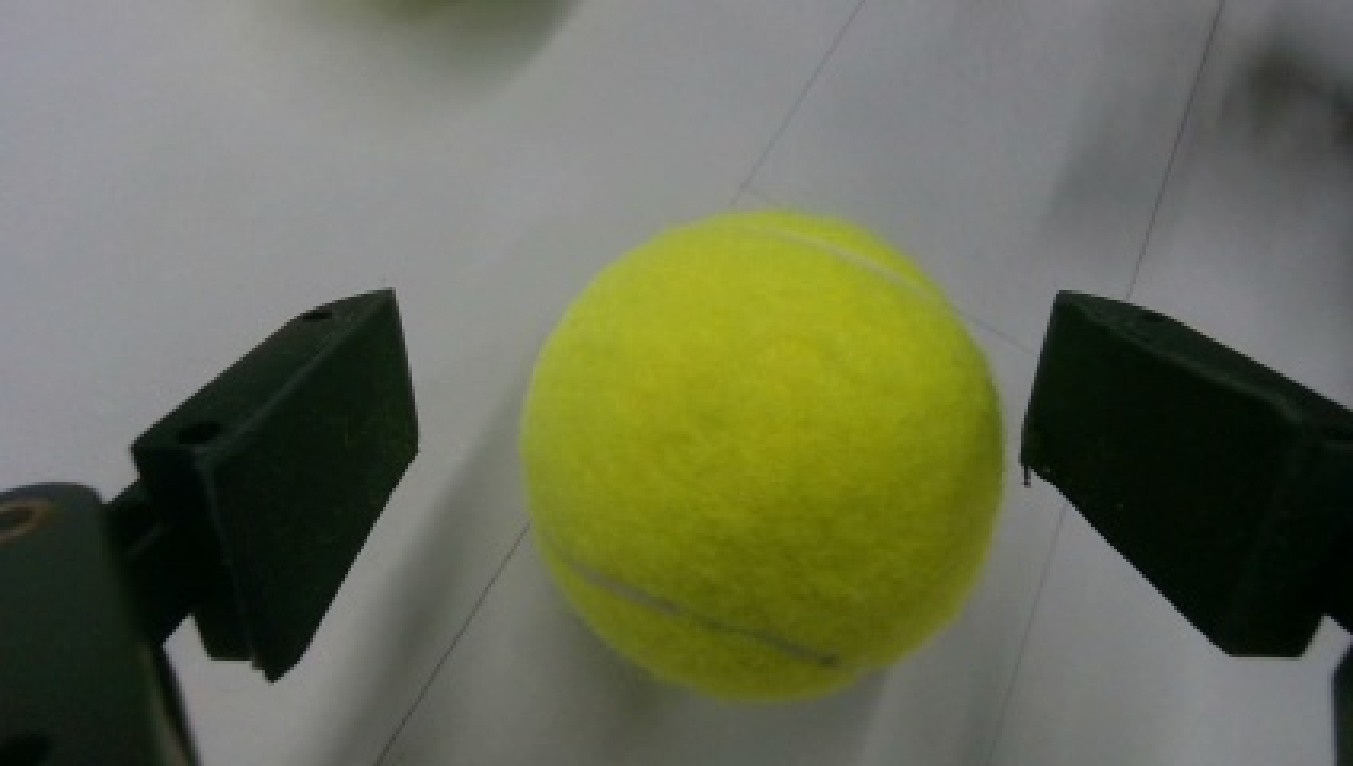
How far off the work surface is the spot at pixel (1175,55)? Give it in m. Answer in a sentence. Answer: Its height is 0.000 metres.
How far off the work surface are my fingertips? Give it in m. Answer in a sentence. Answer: The drop is 0.030 metres.
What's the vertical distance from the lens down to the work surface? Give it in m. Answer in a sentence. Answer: It's 0.127 metres up.
